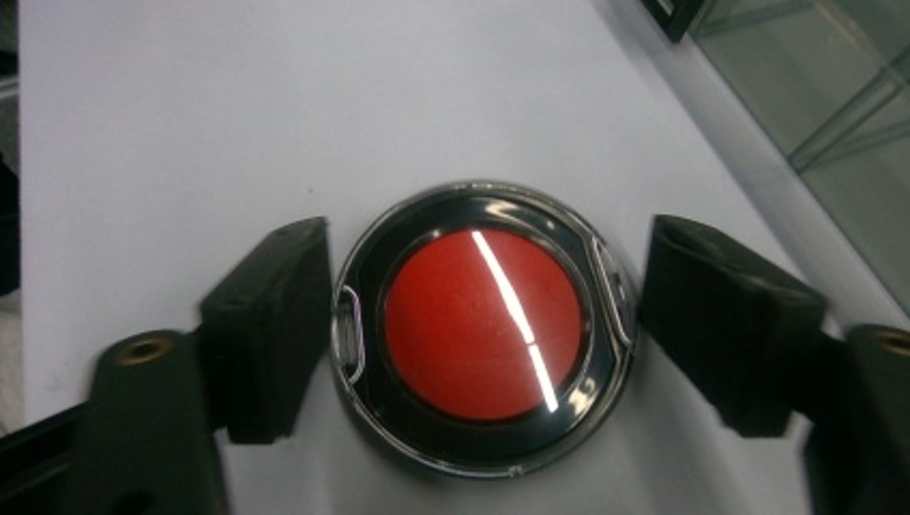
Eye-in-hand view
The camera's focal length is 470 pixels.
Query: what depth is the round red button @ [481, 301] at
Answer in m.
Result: 0.097 m
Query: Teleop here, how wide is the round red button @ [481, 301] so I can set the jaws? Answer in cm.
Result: 4.0 cm
